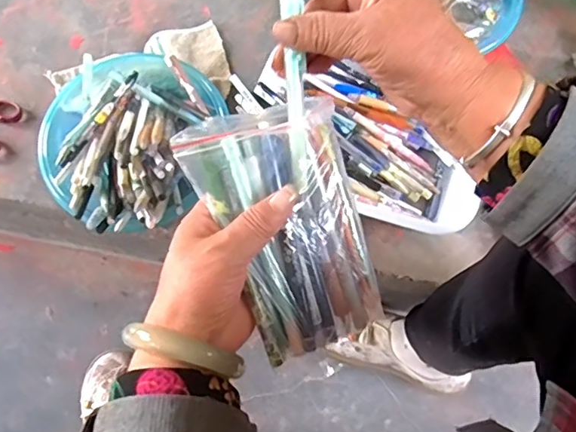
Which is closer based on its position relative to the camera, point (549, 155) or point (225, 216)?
point (549, 155)

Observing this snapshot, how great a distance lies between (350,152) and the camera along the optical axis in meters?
0.637

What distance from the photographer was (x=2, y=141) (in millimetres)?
704

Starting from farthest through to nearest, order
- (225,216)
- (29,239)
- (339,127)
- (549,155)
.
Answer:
1. (29,239)
2. (339,127)
3. (225,216)
4. (549,155)

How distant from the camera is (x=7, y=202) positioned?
69.8 cm

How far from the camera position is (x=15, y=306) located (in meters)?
0.811

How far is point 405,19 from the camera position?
10.98 inches

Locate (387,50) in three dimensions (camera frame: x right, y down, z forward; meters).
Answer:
(0.053, -0.089, 0.279)

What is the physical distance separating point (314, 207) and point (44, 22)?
64.7 centimetres

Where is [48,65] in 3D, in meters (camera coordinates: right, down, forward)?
(-0.345, -0.217, 0.751)

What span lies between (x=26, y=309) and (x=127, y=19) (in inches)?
18.48

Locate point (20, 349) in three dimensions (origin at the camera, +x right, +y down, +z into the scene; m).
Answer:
(-0.402, 0.201, 0.784)

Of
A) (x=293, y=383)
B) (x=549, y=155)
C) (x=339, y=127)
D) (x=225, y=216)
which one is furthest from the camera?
(x=293, y=383)

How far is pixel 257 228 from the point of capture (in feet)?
0.998

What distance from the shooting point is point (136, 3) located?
787mm

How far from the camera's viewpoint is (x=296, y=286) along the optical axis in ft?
1.083

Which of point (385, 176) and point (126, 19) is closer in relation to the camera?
point (385, 176)

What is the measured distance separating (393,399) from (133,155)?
0.496 m

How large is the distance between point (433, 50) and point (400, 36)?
0.80 inches

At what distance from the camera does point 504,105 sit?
0.929 ft

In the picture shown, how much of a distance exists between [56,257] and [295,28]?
681mm

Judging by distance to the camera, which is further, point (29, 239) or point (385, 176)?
point (29, 239)

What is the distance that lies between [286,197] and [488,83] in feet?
0.424
